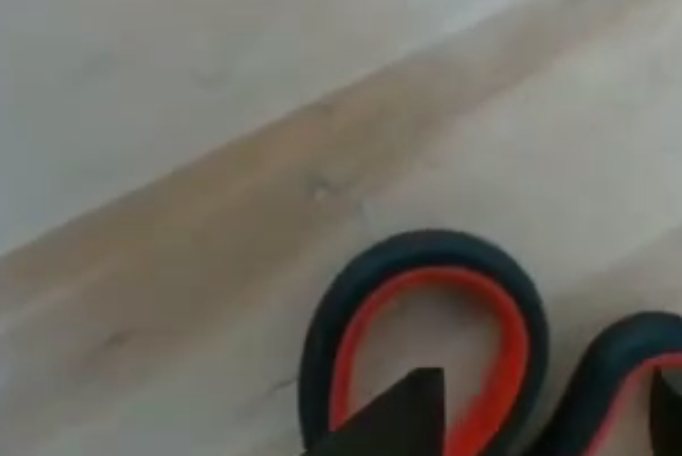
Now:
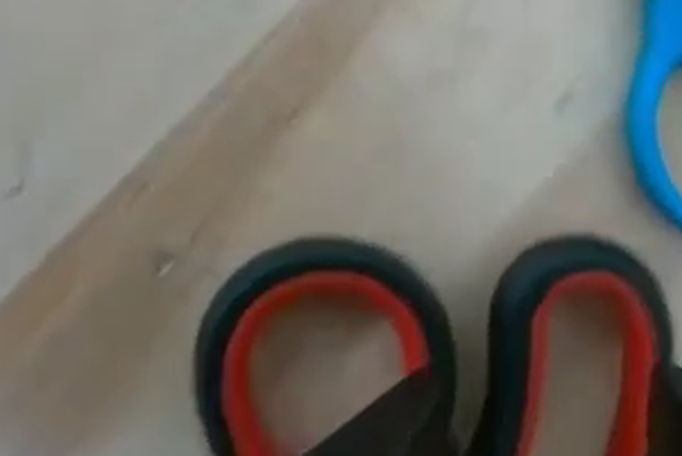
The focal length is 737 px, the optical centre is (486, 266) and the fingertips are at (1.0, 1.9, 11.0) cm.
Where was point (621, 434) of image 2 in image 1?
out of view
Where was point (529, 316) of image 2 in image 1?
[619, 378]
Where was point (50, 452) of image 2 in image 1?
[150, 332]
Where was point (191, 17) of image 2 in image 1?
out of view
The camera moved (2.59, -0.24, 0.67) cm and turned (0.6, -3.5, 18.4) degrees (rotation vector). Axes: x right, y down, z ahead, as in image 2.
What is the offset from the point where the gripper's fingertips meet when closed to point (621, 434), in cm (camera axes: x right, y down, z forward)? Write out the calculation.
Match in image 1: out of view, so can't triangulate
Depth by eye ≈ 12.1 cm
Right of the camera = (x - centre x) × depth / focal length = (621 - 486) × 12.1 / 737 = 2.2 cm
Down from the camera = (y - centre y) × depth / focal length = (434 - 266) × 12.1 / 737 = 2.8 cm
From the fingertips = (right, down, depth) - fingertips = (2.2, 2.8, 12.1) - (1.0, 1.9, 11.0) = (1.2, 0.9, 1.1) cm
Between the fingers? maybe
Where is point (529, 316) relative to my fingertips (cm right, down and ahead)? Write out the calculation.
Match in image 1: (619, 378)
Lens distortion: small
With the camera's turn undone = (619, 378) rotated by (-0.6, 3.5, -18.4) degrees = (696, 332)
Disparity in x = 696 - 529 = 167 px
Pixels from centre = 696 - 486 = 210 px
Depth = (focal length × move right - pixels from centre × move ahead) / disparity = (737 × 2.59 - 210 × 0.67) / 167 = (1908.83 - 140.7) / 167 = 1768.13 / 167 = 10.6 cm
Right of the camera = (x - centre x) × depth / focal length = (529 - 486) × 10.6 / 737 = 0.6 cm
Down from the camera = (y - centre y) × depth / focal length = (316 - 266) × 10.6 / 737 = 0.7 cm
From the fingertips = (right, down, depth) - fingertips = (0.6, 0.7, 10.6) - (1.0, 1.9, 11.0) = (-0.4, -1.2, -0.4) cm
Between the fingers? maybe
